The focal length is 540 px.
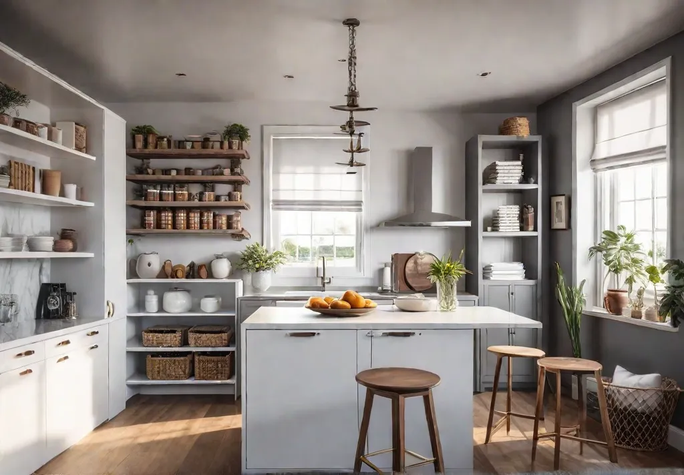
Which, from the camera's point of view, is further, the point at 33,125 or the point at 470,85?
the point at 470,85

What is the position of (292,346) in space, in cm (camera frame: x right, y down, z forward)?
(-27, 61, 303)

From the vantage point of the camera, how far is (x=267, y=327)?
118 inches

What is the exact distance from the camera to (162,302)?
5086 mm

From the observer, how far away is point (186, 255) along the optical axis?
5.27m

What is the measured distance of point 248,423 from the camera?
3020mm

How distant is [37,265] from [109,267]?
505 mm

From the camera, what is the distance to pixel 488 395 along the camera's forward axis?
193 inches

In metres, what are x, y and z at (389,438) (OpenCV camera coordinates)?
(0.26, 1.13, 3.04)

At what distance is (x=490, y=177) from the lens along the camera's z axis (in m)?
5.19

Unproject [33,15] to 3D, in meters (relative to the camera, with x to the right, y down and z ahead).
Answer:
(-1.82, -1.31, 3.20)

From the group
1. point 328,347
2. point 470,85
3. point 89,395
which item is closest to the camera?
point 328,347

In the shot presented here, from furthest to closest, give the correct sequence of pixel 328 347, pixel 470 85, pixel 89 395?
pixel 470 85 → pixel 89 395 → pixel 328 347

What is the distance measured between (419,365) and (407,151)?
2.88m

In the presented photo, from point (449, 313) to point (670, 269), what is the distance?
1483 millimetres

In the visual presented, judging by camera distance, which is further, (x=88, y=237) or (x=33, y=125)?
(x=88, y=237)

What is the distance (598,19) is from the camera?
3316mm

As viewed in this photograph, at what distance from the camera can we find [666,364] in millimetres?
3664

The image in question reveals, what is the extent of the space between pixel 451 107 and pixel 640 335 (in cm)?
265

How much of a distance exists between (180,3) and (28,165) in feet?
4.85

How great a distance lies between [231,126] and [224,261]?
1.26m

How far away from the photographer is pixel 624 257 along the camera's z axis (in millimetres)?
4184

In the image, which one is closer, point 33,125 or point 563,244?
point 33,125
